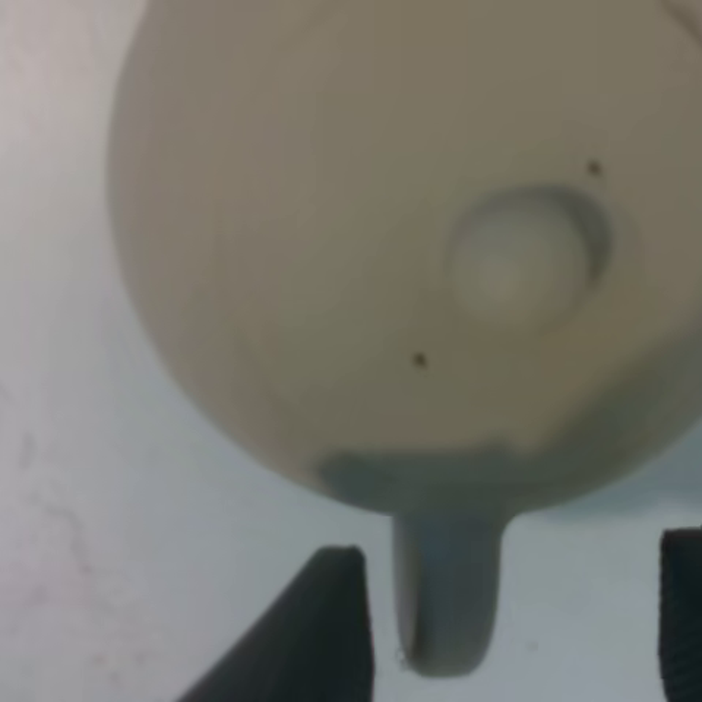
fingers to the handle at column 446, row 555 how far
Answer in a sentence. Distance from the claw tips to the handle at column 446, row 555 is estimated at 0.5 in.
